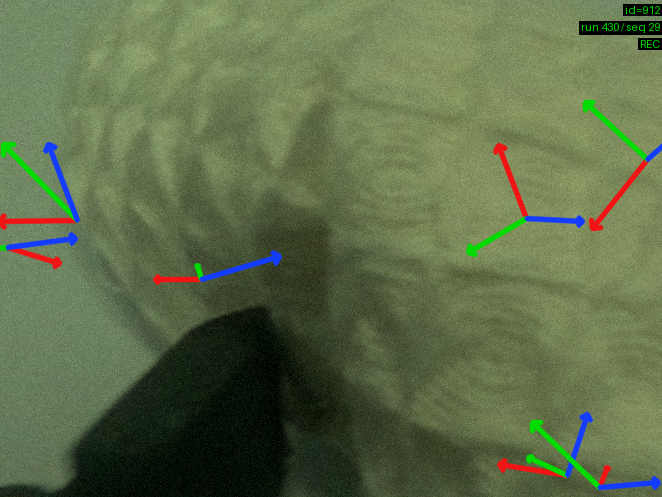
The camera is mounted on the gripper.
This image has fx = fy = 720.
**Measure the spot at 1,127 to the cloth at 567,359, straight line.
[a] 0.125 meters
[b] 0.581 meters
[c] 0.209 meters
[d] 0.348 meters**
a

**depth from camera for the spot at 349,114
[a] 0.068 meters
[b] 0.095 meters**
a

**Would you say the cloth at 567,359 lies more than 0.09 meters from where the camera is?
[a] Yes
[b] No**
b

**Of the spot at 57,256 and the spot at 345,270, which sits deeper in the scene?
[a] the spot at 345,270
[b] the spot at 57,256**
b

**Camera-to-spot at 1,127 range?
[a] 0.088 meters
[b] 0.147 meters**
b

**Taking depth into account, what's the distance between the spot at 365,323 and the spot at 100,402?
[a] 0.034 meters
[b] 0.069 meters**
b

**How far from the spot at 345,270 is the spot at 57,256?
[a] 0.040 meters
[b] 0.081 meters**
b

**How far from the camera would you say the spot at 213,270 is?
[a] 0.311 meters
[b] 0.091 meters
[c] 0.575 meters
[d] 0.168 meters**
b

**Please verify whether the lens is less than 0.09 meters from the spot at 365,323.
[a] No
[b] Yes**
b

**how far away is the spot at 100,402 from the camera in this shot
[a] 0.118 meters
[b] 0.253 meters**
a

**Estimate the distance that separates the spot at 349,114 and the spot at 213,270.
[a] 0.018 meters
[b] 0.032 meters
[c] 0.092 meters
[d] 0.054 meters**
b

